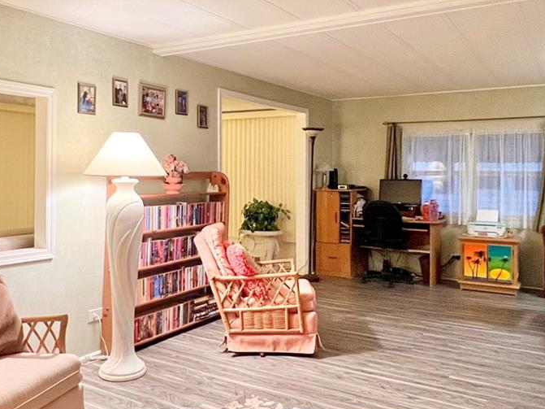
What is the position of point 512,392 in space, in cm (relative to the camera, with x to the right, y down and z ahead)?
(145, 116, 329)

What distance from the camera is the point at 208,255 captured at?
13.5 feet

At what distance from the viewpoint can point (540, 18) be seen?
3670 mm

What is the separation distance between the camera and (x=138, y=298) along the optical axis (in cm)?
407

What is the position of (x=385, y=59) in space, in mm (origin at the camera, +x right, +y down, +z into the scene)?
(1001, -1293, 4971)

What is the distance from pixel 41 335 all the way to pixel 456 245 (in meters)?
5.35

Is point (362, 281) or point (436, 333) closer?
point (436, 333)

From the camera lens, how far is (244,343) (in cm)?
399

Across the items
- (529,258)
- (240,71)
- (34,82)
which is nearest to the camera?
(34,82)

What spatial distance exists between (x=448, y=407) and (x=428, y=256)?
4015mm

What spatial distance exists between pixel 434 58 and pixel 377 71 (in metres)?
0.73

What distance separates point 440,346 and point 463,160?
339 cm

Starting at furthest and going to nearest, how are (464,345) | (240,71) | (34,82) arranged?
(240,71), (464,345), (34,82)

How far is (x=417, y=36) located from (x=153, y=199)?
7.99 ft

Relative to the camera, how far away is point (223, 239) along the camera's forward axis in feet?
14.8

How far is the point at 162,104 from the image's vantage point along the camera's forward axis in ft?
14.7

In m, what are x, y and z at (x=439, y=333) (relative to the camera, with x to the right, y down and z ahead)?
(1.40, 1.11, 4.57)

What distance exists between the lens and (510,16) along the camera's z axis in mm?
3617

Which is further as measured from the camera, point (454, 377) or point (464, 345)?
point (464, 345)

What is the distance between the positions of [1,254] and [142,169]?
1.03 metres

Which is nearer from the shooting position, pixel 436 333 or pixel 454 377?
pixel 454 377

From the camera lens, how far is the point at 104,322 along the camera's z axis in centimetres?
383

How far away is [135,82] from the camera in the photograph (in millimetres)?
4230
